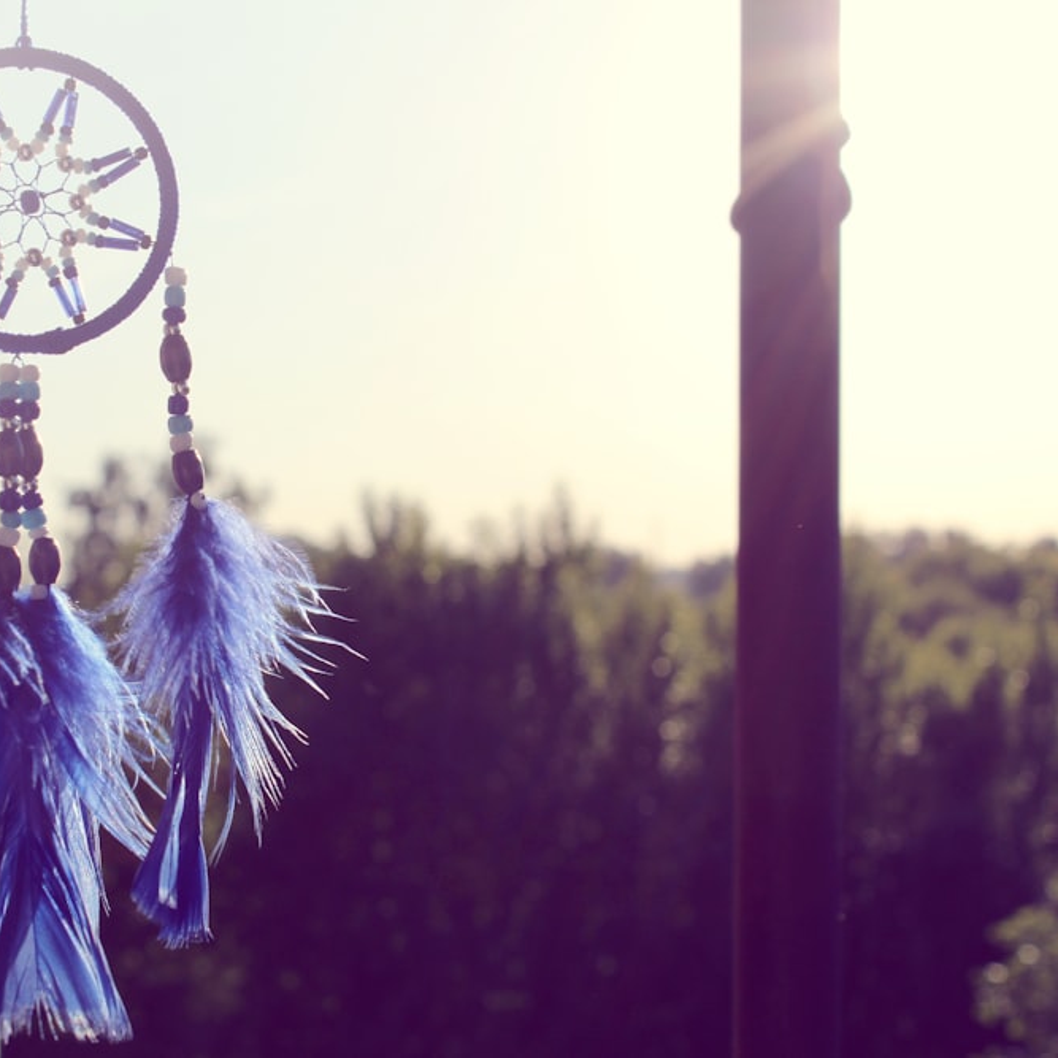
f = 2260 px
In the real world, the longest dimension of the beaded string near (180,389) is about 7.3cm.
